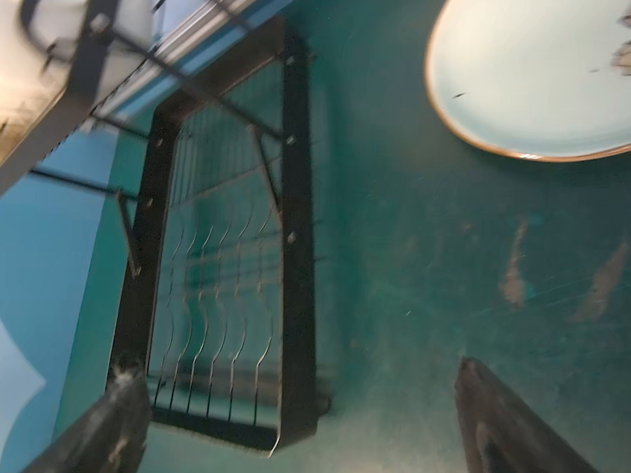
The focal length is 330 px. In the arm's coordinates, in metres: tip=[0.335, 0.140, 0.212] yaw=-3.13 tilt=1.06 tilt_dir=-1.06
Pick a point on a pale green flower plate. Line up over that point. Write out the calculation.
Pale green flower plate: at (600, 36)
Where the gripper would land: (473, 358)
Gap right in the image: about 0.123 m
Gap up in the image: about 0.193 m
Image right, in the arm's axes = (cos(yaw), sin(yaw)) = (cos(-3.13), sin(-3.13)) = (-1.000, -0.012)
Image up, in the arm's axes = (-sin(yaw), cos(yaw)) = (0.012, -1.000)
Move = gap right * image right + gap up * image up = 0.123 * (-1.000, -0.012) + 0.193 * (0.012, -1.000) = (-0.121, -0.194) m
Target = tip + move = (0.335, 0.140) + (-0.121, -0.194) = (0.214, -0.054) m
Length of the move = sqrt((-0.121)^2 + (-0.194)^2) = 0.229 m
Lined up already (within 0.02 m)? 0.229 >= 0.02, so no
